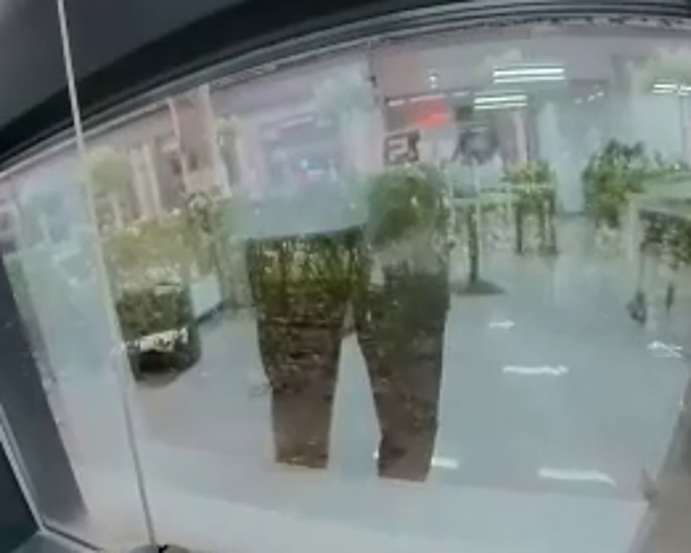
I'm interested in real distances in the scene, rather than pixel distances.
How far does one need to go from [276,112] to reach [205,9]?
0.374ft

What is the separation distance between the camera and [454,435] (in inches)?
12.82

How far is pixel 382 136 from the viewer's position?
288mm

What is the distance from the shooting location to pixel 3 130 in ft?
0.747

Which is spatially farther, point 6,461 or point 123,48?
point 6,461

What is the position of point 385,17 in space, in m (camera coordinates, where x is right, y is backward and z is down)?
(0.033, -0.237, -0.151)

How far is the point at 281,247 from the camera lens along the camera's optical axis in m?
0.320

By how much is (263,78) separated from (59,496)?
24.22 inches

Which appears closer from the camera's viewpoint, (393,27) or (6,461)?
(393,27)

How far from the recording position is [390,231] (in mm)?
303

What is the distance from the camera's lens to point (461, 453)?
1.072ft

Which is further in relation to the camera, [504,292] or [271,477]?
[271,477]

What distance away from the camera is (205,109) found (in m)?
0.302

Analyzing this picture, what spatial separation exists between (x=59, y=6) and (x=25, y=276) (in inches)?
13.05

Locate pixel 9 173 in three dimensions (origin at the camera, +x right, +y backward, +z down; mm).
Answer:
(-337, -324, -130)

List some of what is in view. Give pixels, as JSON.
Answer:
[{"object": "cord", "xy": [91, 202]}, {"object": "fixed glass pane", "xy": [432, 334]}]

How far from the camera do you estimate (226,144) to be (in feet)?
1.013

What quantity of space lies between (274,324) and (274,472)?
0.504ft
